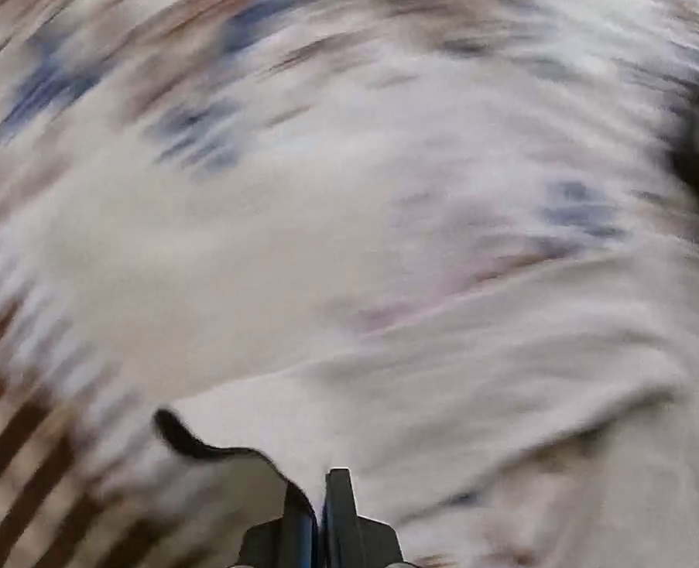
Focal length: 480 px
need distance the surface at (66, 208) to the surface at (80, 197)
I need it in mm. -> 11 mm
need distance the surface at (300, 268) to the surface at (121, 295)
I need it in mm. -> 105 mm
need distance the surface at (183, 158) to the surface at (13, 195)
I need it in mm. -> 122 mm
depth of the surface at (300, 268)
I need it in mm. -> 275 mm
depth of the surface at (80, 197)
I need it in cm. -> 26.7 cm
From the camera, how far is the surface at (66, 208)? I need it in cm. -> 26.3 cm
